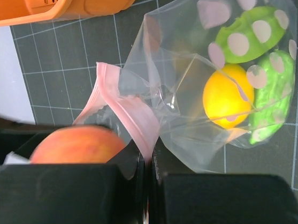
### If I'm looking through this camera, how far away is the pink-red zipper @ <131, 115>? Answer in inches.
~4.5in.

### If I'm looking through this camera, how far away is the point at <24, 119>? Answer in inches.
~29.3in.

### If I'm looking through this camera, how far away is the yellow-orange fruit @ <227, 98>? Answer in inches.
~10.8in.

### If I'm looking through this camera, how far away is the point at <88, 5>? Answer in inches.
~11.7in.

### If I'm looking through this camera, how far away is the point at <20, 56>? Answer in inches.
~25.9in.

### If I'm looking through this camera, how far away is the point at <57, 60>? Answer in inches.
~22.2in.

